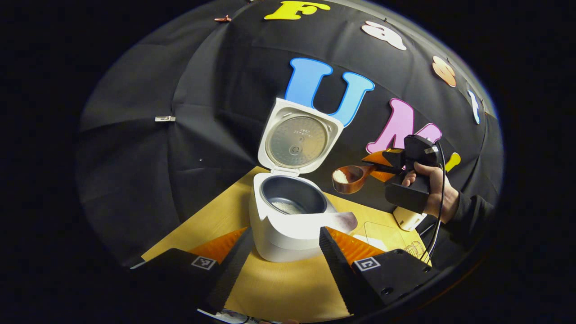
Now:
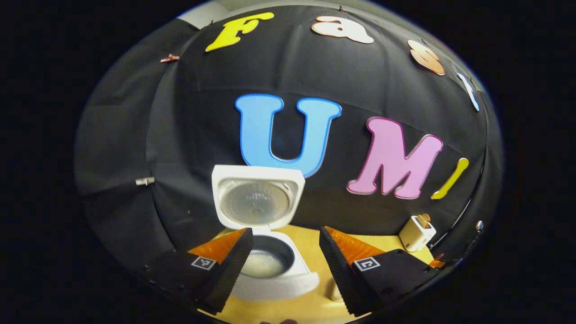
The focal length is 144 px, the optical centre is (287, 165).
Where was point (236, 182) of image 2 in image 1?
[293, 113]
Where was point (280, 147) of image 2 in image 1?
[320, 103]
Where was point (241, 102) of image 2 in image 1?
[296, 62]
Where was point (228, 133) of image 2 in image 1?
[275, 84]
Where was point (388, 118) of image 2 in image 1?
[405, 102]
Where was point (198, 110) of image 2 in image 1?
[247, 60]
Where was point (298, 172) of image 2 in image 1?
[338, 121]
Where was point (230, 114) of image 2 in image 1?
[281, 69]
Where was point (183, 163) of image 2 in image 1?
[212, 107]
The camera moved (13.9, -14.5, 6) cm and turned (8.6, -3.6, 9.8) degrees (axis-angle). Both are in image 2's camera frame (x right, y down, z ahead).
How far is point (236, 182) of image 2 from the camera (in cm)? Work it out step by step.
Same point in image 1: (293, 113)
Lens distortion: too large to triangulate
Depth by eye ~ 32.6 cm
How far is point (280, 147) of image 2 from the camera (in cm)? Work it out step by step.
Same point in image 1: (320, 103)
Lens distortion: too large to triangulate
Depth by eye ~ 45.2 cm
